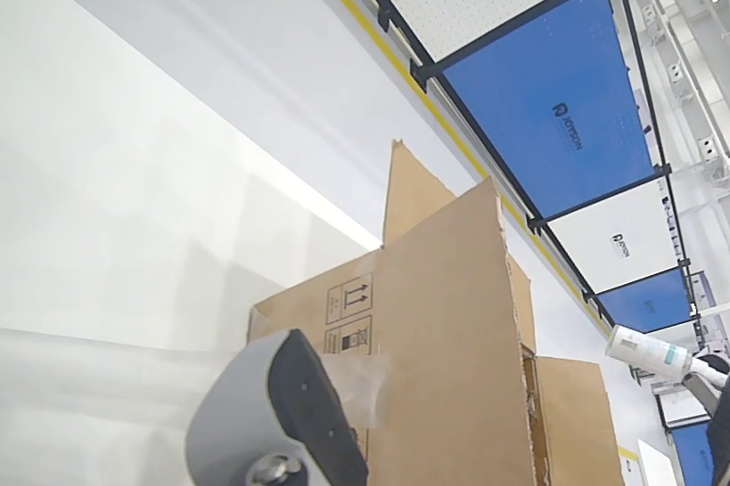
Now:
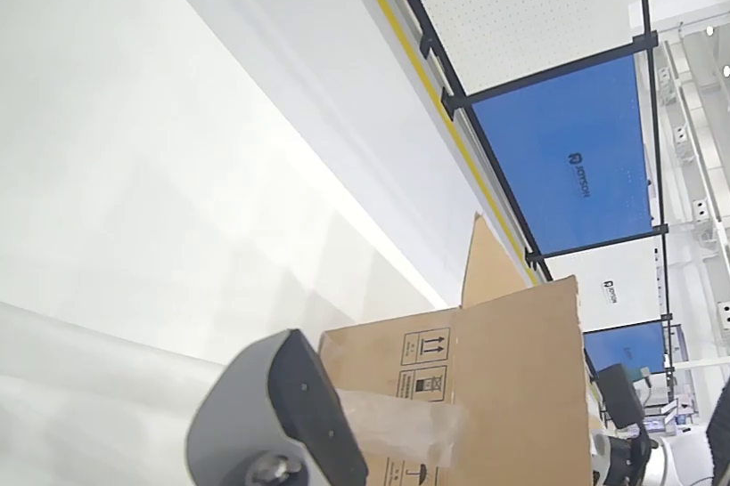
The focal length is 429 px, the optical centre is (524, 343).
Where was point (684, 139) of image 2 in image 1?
[679, 77]
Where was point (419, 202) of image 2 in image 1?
hidden
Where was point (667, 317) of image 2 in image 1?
[685, 263]
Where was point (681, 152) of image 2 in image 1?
[679, 91]
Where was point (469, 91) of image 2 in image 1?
[437, 57]
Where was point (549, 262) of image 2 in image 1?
[553, 225]
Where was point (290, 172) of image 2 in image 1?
[184, 134]
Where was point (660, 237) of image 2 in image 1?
[663, 179]
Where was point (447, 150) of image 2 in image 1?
[426, 125]
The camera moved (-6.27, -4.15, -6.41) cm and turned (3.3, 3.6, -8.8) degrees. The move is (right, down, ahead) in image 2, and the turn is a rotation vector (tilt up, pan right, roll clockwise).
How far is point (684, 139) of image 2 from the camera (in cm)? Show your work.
In image 1: (679, 77)
Lens distortion: too large to triangulate
Depth by eye ≈ 680.7 cm
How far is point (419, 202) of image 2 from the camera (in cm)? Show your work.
In image 1: hidden, so can't triangulate
Depth by eye ≈ 195.3 cm
